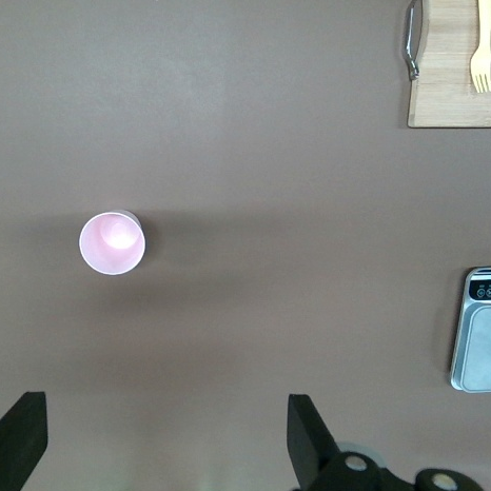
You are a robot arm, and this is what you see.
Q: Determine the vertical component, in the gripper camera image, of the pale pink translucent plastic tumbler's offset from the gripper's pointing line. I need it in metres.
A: 0.042 up
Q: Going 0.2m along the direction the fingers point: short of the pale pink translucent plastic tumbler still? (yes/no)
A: yes
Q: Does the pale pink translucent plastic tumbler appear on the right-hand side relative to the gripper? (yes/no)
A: no
